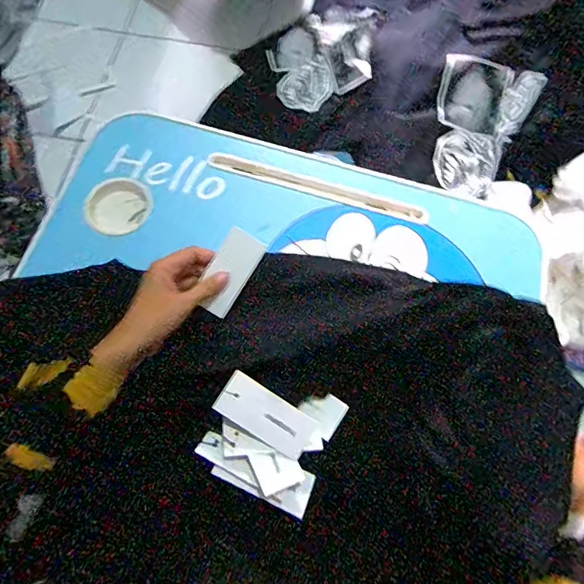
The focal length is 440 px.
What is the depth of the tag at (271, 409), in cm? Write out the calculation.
Edge pixels: (222, 389), (307, 445)
Real span ≈ 9.2 cm
Apparent span = √((307 − 222)² + (445 − 389)²) = 102 px
Depth = focal length × real span / apparent span = 440 × 9.2 / 102 = 39.7 cm
